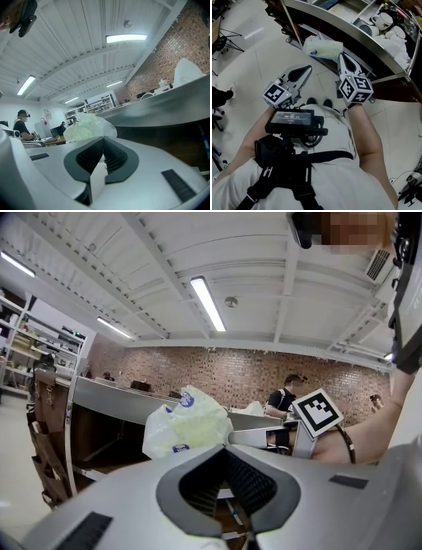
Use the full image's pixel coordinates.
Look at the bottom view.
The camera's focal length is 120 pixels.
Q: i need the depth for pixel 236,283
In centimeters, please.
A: 155.6 cm
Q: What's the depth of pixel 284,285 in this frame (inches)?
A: 48.4 in
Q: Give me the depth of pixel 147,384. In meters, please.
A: 3.017 m
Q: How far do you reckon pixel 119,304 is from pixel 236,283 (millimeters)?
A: 2624 mm
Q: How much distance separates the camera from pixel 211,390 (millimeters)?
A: 2673 mm
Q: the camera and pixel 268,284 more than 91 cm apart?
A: yes
